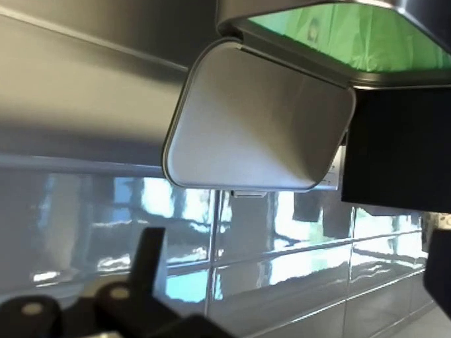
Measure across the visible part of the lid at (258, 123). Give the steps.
Real size ≈ 10.9 cm
Endpoints: (231, 190), (282, 65)
Apparent size = √((282 − 231)² + (190 − 65)²) = 135 px
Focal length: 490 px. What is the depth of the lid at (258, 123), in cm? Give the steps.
Distance from the camera = focal length × real size ÷ apparent size = 490 × 10.9 ÷ 135 = 39.6 cm
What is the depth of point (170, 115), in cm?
48.0
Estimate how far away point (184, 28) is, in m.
0.474
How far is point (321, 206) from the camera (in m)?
0.781
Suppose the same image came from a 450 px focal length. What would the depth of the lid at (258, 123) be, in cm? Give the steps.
Distance from the camera = focal length × real size ÷ apparent size = 450 × 10.9 ÷ 135 = 36.3 cm
